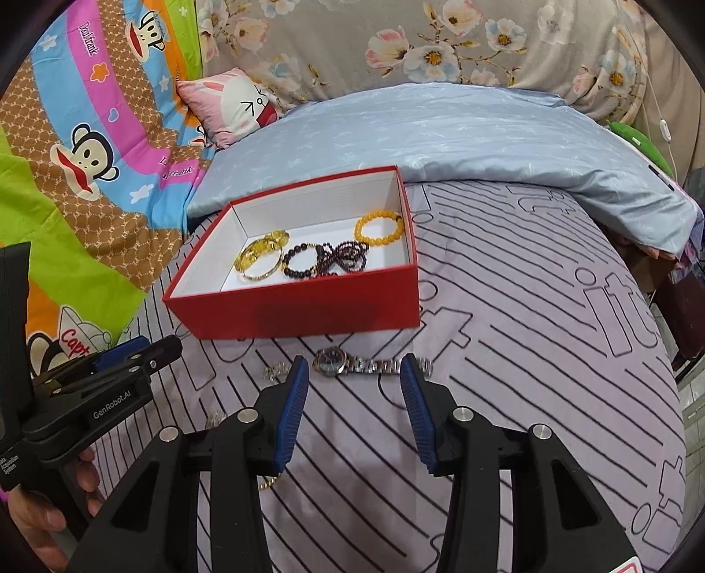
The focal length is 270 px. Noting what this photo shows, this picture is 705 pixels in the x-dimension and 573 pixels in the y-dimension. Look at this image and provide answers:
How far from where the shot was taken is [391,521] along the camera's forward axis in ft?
0.408

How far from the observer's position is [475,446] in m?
0.061

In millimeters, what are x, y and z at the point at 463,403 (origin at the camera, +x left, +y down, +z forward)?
(-75, 73, 166)

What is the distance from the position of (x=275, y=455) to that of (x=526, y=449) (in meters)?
0.074

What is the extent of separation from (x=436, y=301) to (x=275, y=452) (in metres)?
0.192

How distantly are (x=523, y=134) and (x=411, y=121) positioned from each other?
261 mm

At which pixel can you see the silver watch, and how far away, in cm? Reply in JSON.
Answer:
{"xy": [353, 362], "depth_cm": 20.3}

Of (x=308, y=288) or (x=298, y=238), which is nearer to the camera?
(x=308, y=288)

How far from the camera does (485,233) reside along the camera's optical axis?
273 millimetres

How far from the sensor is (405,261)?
270 mm

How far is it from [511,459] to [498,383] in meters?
0.121

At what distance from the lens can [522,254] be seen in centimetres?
24.2

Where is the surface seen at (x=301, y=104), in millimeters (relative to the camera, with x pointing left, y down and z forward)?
(225, -827, 948)

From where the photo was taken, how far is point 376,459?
156 mm

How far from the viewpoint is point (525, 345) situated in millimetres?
180

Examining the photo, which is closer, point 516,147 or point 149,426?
point 149,426

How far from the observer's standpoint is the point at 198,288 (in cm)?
26.6

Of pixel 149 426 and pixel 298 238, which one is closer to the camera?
pixel 149 426
